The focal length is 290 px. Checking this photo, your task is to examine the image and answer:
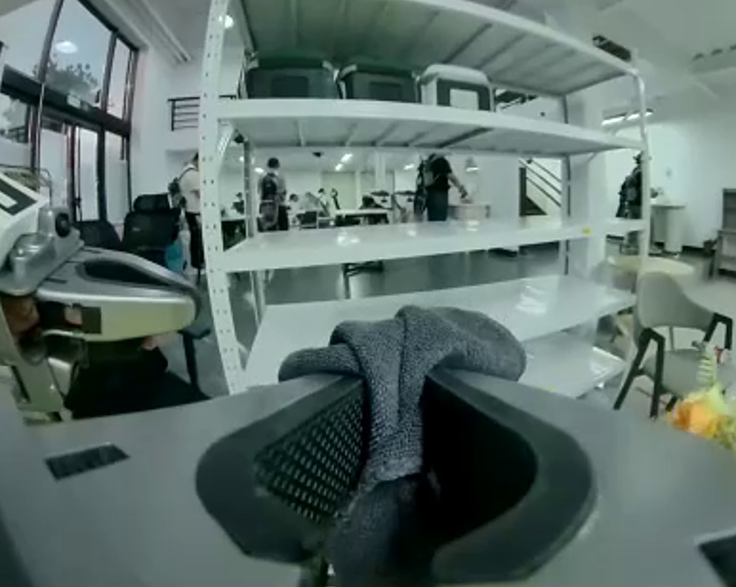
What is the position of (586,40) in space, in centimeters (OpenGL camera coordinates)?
(152.4, 169.8, -116.5)

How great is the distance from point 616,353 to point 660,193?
3.585 metres

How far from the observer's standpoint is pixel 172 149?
223.31 inches

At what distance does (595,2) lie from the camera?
106.3cm

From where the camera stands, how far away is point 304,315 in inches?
51.68

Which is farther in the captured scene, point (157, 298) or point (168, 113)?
point (168, 113)

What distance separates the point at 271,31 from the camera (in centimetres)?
80.3

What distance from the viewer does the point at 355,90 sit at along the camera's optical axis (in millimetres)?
794

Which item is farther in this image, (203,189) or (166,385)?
(166,385)

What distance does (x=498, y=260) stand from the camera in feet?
12.546

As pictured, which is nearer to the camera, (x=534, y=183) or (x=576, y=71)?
(x=576, y=71)

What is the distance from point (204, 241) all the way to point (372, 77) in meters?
0.746

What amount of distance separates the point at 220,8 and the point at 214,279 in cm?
77.7

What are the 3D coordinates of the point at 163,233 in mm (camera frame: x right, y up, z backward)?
(-1511, 372, -1878)

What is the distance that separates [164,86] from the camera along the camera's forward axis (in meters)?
4.864

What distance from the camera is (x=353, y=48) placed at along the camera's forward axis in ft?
3.195

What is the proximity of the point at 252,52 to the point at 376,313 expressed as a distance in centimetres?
128.8
